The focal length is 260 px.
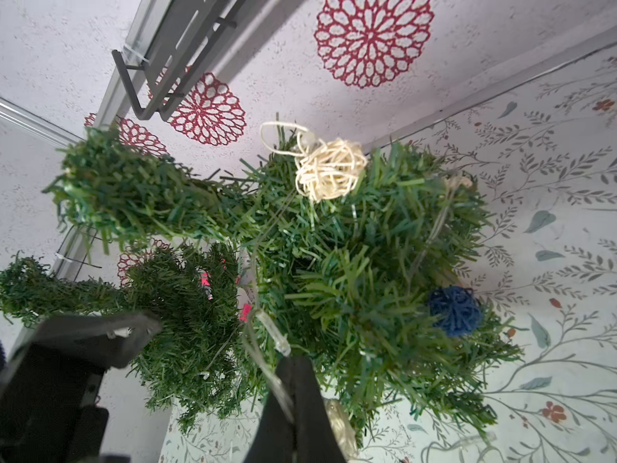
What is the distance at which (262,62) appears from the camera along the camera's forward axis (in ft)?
1.473

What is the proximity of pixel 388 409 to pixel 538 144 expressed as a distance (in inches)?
14.84

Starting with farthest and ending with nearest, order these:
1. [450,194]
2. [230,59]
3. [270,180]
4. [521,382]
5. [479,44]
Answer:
[230,59] → [479,44] → [521,382] → [270,180] → [450,194]

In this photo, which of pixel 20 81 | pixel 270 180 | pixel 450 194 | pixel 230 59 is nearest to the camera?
pixel 450 194

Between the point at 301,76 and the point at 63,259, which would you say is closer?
the point at 301,76

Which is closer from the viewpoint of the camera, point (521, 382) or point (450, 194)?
point (450, 194)

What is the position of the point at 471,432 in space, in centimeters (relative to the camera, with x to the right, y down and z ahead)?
(17.6, 20.3, 29.5)

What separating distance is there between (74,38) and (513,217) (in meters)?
0.746

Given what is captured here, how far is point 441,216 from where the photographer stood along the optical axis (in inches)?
5.00

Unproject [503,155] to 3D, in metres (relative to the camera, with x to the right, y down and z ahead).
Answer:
(0.266, -0.097, 0.369)

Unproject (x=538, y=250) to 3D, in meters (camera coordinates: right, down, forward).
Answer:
(0.260, 0.020, 0.310)

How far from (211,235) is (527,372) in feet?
1.121

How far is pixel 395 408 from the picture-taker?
1.156 feet

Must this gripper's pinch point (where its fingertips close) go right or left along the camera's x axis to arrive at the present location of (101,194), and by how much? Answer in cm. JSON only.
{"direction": "left", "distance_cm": 7.4}

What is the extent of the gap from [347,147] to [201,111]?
0.550m

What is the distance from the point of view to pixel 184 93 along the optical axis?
1.275 ft

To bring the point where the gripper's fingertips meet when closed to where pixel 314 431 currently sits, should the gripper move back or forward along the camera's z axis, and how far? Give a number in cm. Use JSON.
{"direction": "back", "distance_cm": 3.3}

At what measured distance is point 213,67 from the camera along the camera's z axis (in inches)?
18.37

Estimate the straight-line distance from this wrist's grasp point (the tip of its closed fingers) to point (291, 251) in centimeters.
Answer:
7.0

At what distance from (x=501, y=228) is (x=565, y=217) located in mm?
58

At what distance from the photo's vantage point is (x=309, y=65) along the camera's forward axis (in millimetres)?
448

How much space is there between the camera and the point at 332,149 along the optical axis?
4.92 inches

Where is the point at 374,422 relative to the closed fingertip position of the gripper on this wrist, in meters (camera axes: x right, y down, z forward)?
(0.093, 0.193, 0.266)

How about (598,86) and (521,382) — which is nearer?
(521,382)

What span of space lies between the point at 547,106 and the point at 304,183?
0.406 meters

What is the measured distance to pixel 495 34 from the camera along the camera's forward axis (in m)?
0.381

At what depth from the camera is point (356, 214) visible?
0.138 meters
